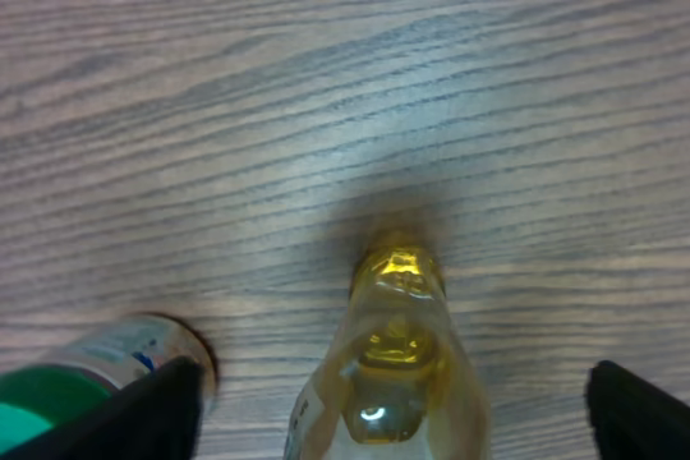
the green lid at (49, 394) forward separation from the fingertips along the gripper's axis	2.5 cm
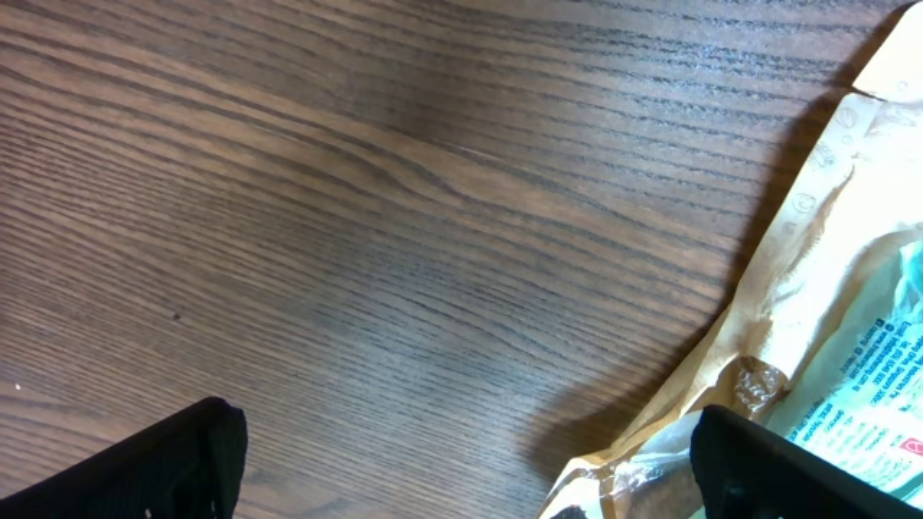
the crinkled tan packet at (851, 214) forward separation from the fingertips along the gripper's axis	5.9 cm
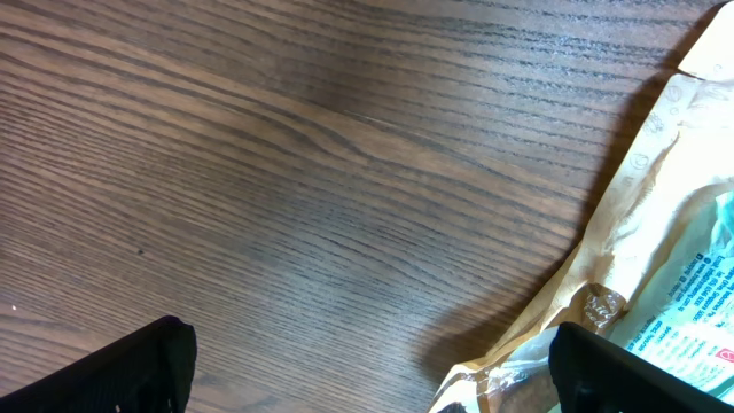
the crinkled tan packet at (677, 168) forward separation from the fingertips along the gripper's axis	5.9 cm
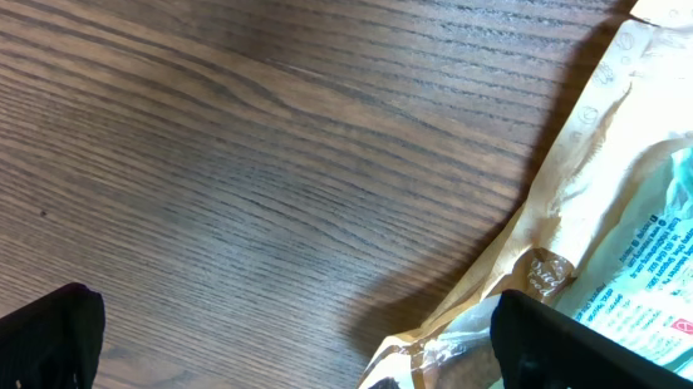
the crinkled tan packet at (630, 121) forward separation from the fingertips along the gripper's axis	5.9 cm
